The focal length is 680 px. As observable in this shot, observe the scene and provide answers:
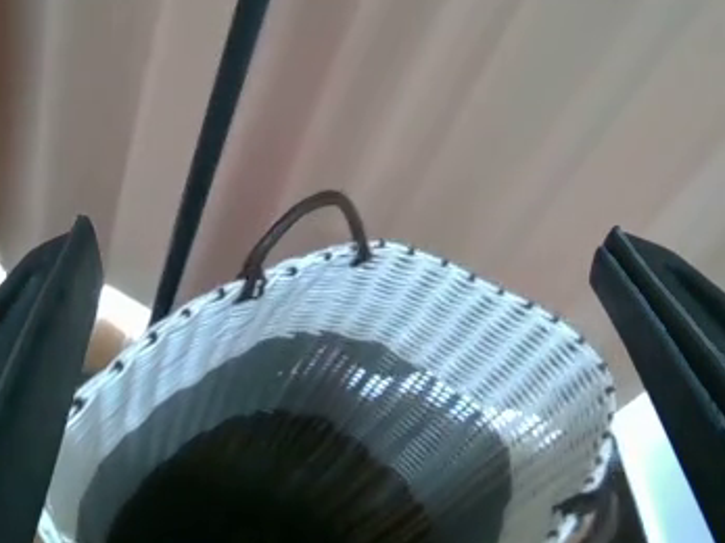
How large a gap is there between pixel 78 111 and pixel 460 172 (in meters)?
0.458

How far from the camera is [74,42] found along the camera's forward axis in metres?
0.702

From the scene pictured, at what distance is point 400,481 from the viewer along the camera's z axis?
2.818 feet

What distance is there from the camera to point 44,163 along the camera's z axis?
81.9 centimetres

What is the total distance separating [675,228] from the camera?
0.899m

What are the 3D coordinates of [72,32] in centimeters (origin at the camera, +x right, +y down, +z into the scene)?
(-30.6, -25.2, 69.4)

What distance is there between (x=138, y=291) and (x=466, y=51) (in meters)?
0.573

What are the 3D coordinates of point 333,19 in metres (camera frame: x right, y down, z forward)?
(-0.030, -0.252, 0.683)

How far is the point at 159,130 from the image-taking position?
78.4 centimetres

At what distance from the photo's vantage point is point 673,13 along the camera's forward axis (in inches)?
27.81

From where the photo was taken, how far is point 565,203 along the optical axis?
88.4cm

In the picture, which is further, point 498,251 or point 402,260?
point 498,251

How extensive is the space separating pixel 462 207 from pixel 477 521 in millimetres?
378

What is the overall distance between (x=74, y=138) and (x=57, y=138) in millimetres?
21

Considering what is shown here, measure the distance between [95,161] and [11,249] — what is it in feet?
0.722

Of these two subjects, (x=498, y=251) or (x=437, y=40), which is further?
(x=498, y=251)

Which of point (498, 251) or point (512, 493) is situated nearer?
point (512, 493)

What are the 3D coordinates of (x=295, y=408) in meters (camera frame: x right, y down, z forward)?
(-0.086, 0.175, 0.865)

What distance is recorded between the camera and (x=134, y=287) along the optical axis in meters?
0.979

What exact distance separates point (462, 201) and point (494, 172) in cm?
5.6

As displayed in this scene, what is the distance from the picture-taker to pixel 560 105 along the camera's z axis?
0.777 meters
